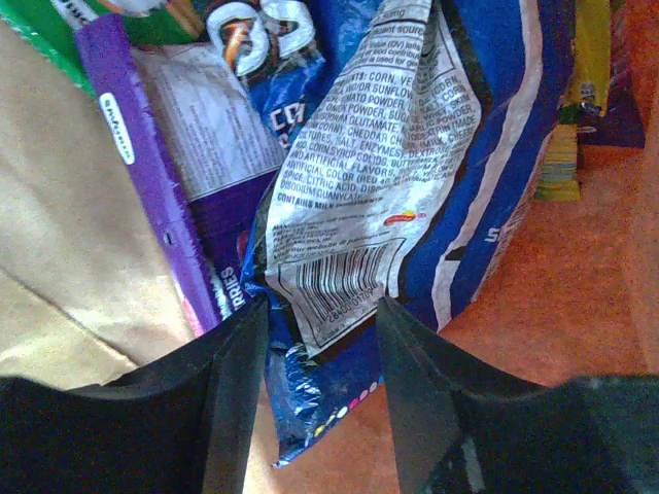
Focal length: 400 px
Q1. does point x=258, y=291 exceed 4 inches in distance from the camera
A1. Yes

Q2. In three-dimensional space, how far apart are point x=194, y=248 and point x=258, y=291? A rough figure will do.
A2. 1 inch

Q3. If I'm looking through this camera, how far away is point x=253, y=71? A rough figure will do.
A3. 6 inches

Q4. Report the depth value at point x=460, y=42. A rough figure will do.
A4. 5 inches

Q5. Figure out whether point x=136, y=388 or point x=181, y=197 is nearer the camera.
A5. Point x=136, y=388

Q6. How far is point x=126, y=260 from me, looking through this camera? A rough figure will do.
A6. 6 inches

Q7. What's the distance from my viewpoint to point x=194, y=248? A rough figure will do.
A7. 6 inches

